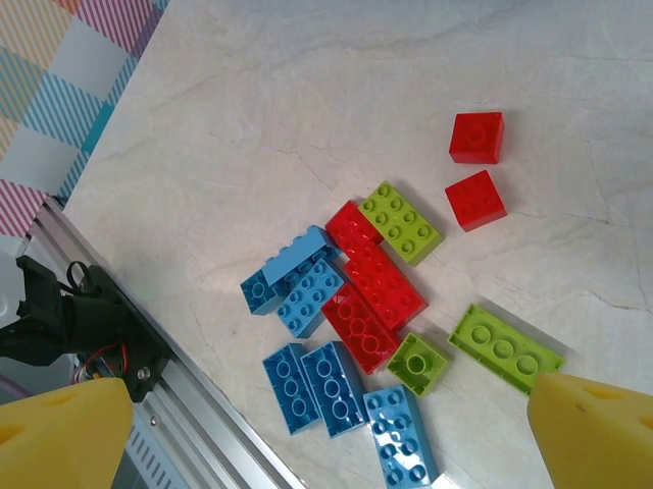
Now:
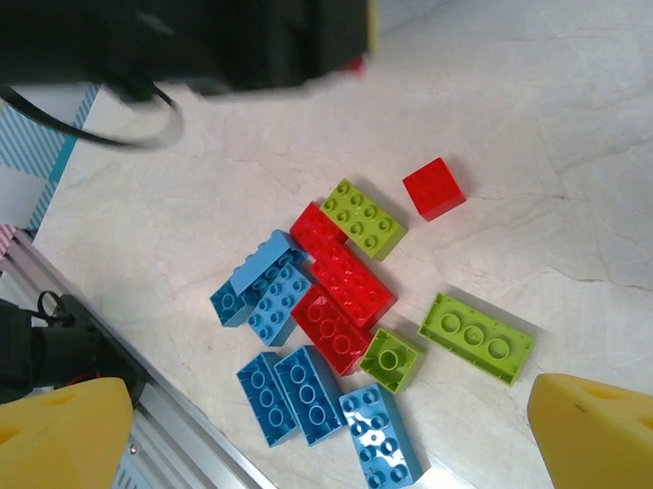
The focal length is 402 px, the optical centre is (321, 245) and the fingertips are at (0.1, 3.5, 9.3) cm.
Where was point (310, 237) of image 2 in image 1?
[346, 236]
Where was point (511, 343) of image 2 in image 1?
[540, 361]
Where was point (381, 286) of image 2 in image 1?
[413, 292]
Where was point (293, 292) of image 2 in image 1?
[325, 288]
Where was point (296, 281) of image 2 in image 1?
[329, 278]
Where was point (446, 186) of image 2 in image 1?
[489, 200]
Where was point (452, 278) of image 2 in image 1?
[485, 291]
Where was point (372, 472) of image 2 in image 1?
[391, 469]
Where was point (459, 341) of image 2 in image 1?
[488, 353]
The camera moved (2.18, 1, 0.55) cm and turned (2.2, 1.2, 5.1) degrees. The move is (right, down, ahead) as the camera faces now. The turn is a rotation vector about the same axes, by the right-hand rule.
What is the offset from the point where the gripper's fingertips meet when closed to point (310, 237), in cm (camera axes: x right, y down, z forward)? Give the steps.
Same point in image 1: (346, 236)
Lens distortion: small
Without the rotation = (346, 236) rotated by (-2.2, -1.2, -5.1) degrees = (337, 250)
Disparity in x = 337 - 310 = 27 px
Pixels from centre = 337 - 321 = 16 px
Depth = (focal length * move right - pixels from centre * move ahead) / disparity = (402 * 2.18 - 16 * 0.55) / 27 = (876.36 - 8.8) / 27 = 867.56 / 27 = 32.1 cm
Right of the camera = (x - centre x) * depth / focal length = (310 - 321) * 32.1 / 402 = -0.9 cm
Down from the camera = (y - centre y) * depth / focal length = (237 - 245) * 32.1 / 402 = -0.6 cm
Offset = (right, down, depth) - fingertips = (-0.9, -0.6, 32.1) - (0.1, 3.5, 9.3) = (-1.0, -4.1, 22.8) cm
Would closing now pinch that exact spot? no
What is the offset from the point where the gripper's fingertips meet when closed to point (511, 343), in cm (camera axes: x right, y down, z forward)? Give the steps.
Same point in image 1: (540, 361)
Lens distortion: small
Without the rotation = (540, 361) rotated by (-2.2, -1.2, -5.1) degrees = (542, 357)
Disparity in x = 542 - 511 = 31 px
Pixels from centre = 542 - 321 = 221 px
Depth = (focal length * move right - pixels from centre * move ahead) / disparity = (402 * 2.18 - 221 * 0.55) / 31 = (876.36 - 121.55) / 31 = 754.81 / 31 = 24.3 cm
Right of the camera = (x - centre x) * depth / focal length = (511 - 321) * 24.3 / 402 = 11.5 cm
Down from the camera = (y - centre y) * depth / focal length = (343 - 245) * 24.3 / 402 = 5.9 cm
Offset = (right, down, depth) - fingertips = (11.5, 5.9, 24.3) - (0.1, 3.5, 9.3) = (11.4, 2.4, 15.0) cm
Would closing now pinch that exact spot? no
